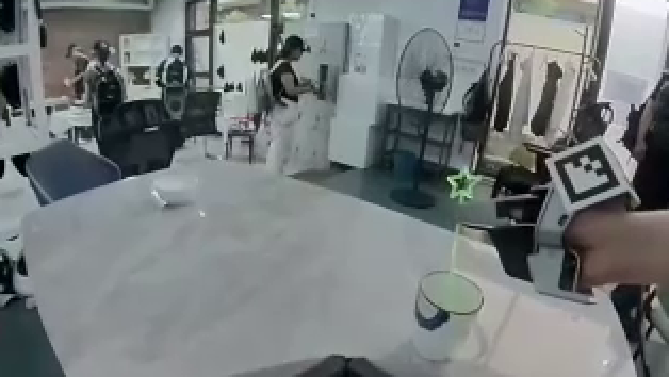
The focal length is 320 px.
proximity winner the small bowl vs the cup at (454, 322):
The cup.
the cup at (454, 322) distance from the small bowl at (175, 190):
24.8in.
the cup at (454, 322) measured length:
4.4in.
